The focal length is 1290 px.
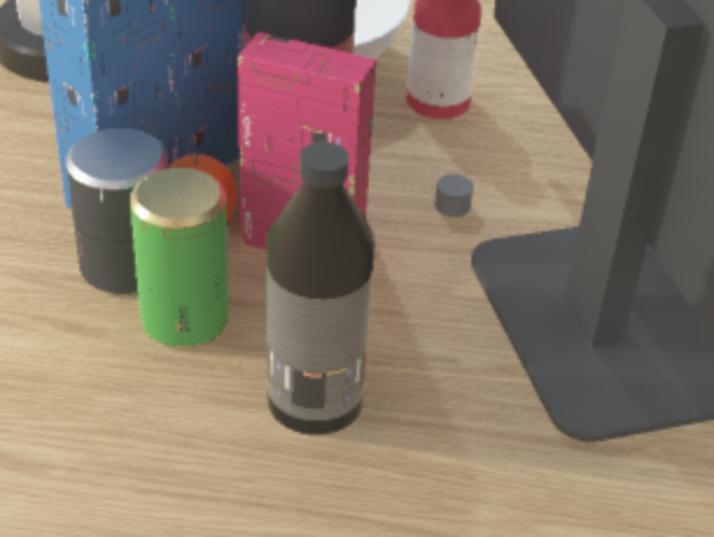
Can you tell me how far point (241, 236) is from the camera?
104.4cm

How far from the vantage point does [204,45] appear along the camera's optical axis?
103.0cm

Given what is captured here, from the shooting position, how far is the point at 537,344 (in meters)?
0.962

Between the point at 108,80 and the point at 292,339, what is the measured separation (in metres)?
0.266

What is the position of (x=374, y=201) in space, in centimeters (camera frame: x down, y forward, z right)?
(-5.6, 109.9, 1.5)

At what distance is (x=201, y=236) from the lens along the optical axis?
888mm

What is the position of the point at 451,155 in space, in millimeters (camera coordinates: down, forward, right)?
(-101, 1156, 84)

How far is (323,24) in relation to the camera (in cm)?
97.1

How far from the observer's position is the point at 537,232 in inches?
41.85

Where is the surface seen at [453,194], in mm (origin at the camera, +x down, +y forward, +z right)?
(-61, 1075, 80)

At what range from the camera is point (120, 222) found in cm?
94.4

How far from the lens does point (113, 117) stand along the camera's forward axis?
0.989m

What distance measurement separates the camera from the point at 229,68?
1.068 meters
